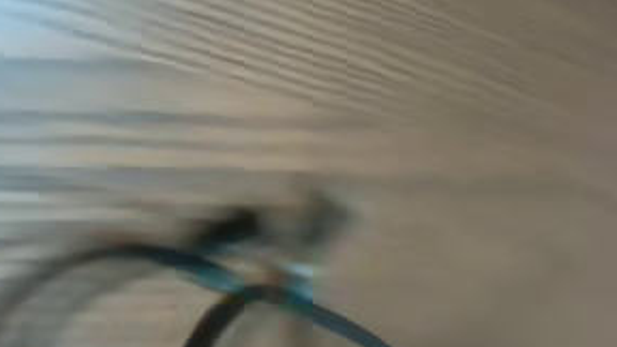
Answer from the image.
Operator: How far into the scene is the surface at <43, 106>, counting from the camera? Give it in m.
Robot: Estimated at 0.230 metres.
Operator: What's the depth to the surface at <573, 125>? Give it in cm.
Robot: Approximately 41.7 centimetres.
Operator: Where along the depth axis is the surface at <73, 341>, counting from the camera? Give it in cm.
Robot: I'd estimate 26.2 centimetres.
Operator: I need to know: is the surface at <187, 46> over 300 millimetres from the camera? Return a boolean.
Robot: False
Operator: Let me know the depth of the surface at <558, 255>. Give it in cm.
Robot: Around 44.8 centimetres.
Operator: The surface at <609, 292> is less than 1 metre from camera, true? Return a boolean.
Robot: True
